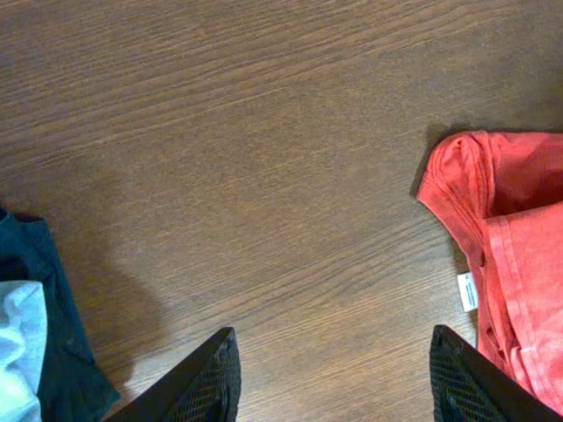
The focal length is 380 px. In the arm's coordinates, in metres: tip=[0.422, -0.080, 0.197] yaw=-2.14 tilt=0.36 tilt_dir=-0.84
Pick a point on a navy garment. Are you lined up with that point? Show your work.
Navy garment: at (9, 252)
Spot straight below the gripper: (311, 227)
Offset right in the picture ~ -0.198 m
Offset up in the picture ~ -0.012 m
Picture right, in the arm's axes = (cos(yaw), sin(yaw)) = (cos(-2.14), sin(-2.14)) = (-0.539, -0.842)
Picture up, in the arm's axes = (-sin(yaw), cos(yaw)) = (0.842, -0.539)
Move = offset right * picture right + offset up * picture up = -0.198 * (-0.539, -0.842) + (-0.012) * (0.842, -0.539) = (0.097, 0.173) m
Goal = tip + move = (0.422, -0.080) + (0.097, 0.173) = (0.519, 0.093) m
Distance to move = sqrt(0.097**2 + 0.173**2) = 0.198 m
Lined up (within 0.02 m)? 0.198 >= 0.02, so no
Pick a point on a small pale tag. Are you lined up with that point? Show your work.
Small pale tag: at (468, 292)
Spot straight below the gripper: (311, 227)
Offset right in the picture ~ 0.132 m
Offset up in the picture ~ -0.058 m
Picture right, in the arm's axes = (cos(yaw), sin(yaw)) = (cos(-2.14), sin(-2.14)) = (-0.539, -0.842)
Picture up, in the arm's axes = (-sin(yaw), cos(yaw)) = (0.842, -0.539)
Move = offset right * picture right + offset up * picture up = 0.132 * (-0.539, -0.842) + (-0.058) * (0.842, -0.539) = (-0.120, -0.080) m
Goal = tip + move = (0.422, -0.080) + (-0.120, -0.080) = (0.302, -0.160) m
Distance to move = sqrt((-0.120)**2 + (-0.080)**2) = 0.144 m
Lined up (within 0.02 m)? 0.144 >= 0.02, so no
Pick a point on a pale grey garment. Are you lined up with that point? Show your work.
Pale grey garment: at (4, 315)
Spot straight below the gripper: (311, 227)
Offset right in the picture ~ -0.174 m
Offset up in the picture ~ -0.039 m
Picture right, in the arm's axes = (cos(yaw), sin(yaw)) = (cos(-2.14), sin(-2.14)) = (-0.539, -0.842)
Picture up, in the arm's axes = (-sin(yaw), cos(yaw)) = (0.842, -0.539)
Move = offset right * picture right + offset up * picture up = -0.174 * (-0.539, -0.842) + (-0.039) * (0.842, -0.539) = (0.061, 0.168) m
Goal = tip + move = (0.422, -0.080) + (0.061, 0.168) = (0.483, 0.088) m
Distance to move = sqrt(0.061**2 + 0.168**2) = 0.179 m
Lined up (within 0.02 m)? 0.179 >= 0.02, so no
